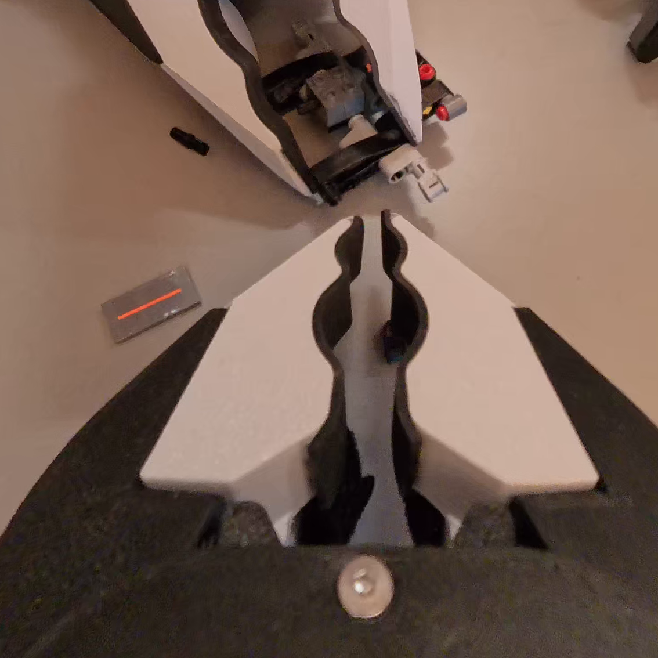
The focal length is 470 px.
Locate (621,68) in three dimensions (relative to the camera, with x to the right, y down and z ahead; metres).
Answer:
(0.128, -0.114, 0.179)

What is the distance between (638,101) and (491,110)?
64 millimetres

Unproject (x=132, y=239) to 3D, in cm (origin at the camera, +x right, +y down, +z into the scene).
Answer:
(-7.5, -3.6, 18.6)

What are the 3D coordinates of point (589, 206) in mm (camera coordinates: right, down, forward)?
(104, -50, 173)

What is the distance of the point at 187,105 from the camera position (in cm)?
19.2

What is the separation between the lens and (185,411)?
0.078m

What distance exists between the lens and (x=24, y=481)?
177mm

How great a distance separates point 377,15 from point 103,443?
0.131 m

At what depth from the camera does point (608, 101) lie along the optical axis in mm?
178

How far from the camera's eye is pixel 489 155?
7.04 inches

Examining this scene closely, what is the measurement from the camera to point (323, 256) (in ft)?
0.358

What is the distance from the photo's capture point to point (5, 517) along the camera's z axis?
0.576 ft

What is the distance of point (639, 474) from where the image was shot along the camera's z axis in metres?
0.065

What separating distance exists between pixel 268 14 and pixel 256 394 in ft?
0.629

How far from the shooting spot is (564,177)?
175 millimetres
